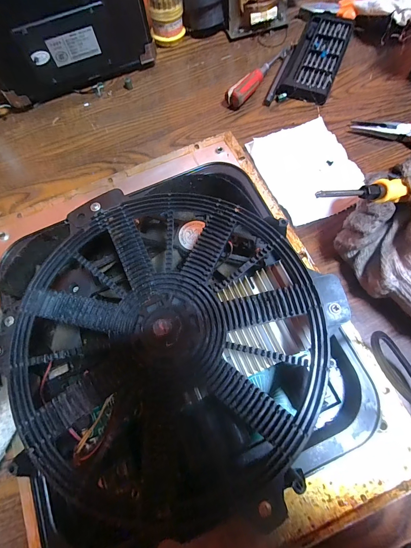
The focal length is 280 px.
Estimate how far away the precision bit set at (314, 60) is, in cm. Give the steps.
Edge pixels: (264, 103), (352, 22)
Real span parallel to the image plane ≈ 16.6 cm
Apparent span = √((352 − 264)² + (103 − 22)²) = 120 px
Distance from the camera = focal length × real span / apparent span = 280 × 16.6 / 120 = 38.7 cm
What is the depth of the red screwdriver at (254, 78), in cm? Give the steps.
Edge pixels: (228, 108), (289, 47)
Real span parallel to the image plane ≈ 11.7 cm
Apparent span = √((289 − 228)² + (108 − 47)²) = 86 px
Distance from the camera = focal length × real span / apparent span = 280 × 11.7 / 86 = 38.1 cm
